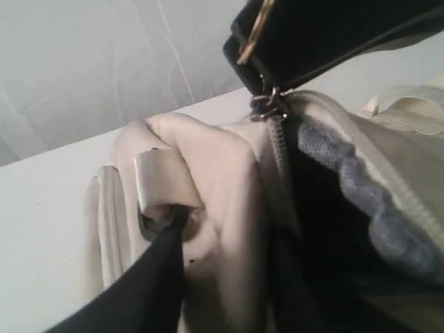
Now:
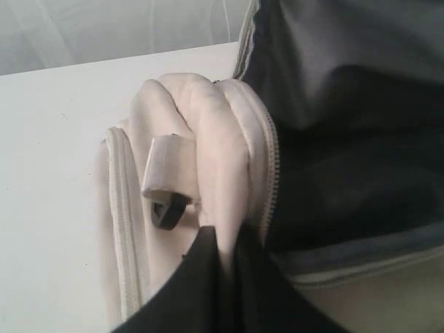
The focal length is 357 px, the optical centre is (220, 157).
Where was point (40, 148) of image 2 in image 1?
[21, 242]
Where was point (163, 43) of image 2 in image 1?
[131, 114]
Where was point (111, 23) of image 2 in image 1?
[78, 106]
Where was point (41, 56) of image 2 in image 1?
[13, 149]
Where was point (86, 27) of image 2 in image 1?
[54, 114]
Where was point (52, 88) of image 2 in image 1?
[28, 178]
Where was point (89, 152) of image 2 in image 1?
[71, 236]
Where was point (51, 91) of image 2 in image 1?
[27, 181]
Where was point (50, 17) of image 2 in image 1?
[18, 111]
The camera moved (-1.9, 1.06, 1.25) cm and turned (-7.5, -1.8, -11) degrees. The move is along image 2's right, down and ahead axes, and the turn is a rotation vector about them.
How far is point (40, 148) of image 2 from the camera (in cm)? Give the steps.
Same point in image 1: (21, 242)
Lens distortion: small
With the camera's turn undone = (21, 242) rotated by (7.5, 1.8, 11) degrees = (31, 156)
Disparity in x = 31 - 40 = -9 px, too small to triangulate
Estimated depth ~ 49.7 cm
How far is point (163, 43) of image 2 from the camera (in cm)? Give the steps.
Same point in image 1: (131, 114)
Lens distortion: small
With the camera's turn undone = (131, 114) rotated by (7.5, 1.8, 11) degrees = (155, 51)
Disparity in x = 155 - 163 = -8 px, too small to triangulate
Estimated depth ~ 71.0 cm
